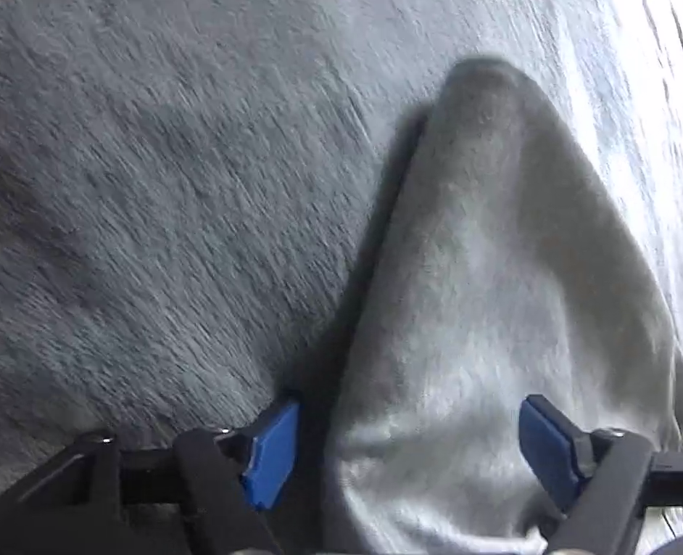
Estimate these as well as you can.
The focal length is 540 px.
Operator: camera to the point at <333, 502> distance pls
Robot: 138 mm.
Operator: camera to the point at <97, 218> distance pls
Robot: 114 mm.
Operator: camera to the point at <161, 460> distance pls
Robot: 95 mm.
